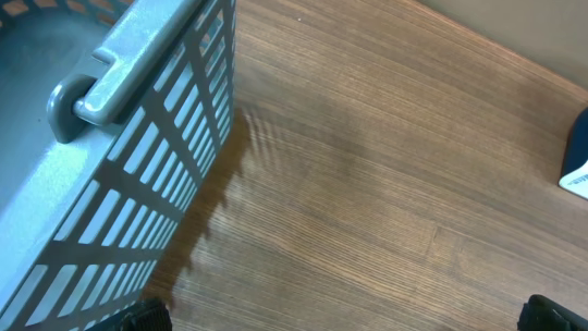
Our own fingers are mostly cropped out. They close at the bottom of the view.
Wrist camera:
Tell me how much farther the gripper must advance to line up with the grey slatted plastic basket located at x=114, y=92. Round it.
=> Around 4 cm forward.
To get my fingers lined up with the grey slatted plastic basket, which way and how far do I move sideways? Round it.
=> 7 cm left to line up with the grey slatted plastic basket.
Determine the vertical component, in the gripper camera image, of the grey slatted plastic basket's offset from the gripper's pointing line. Round it.
=> Estimate: 5 cm up.
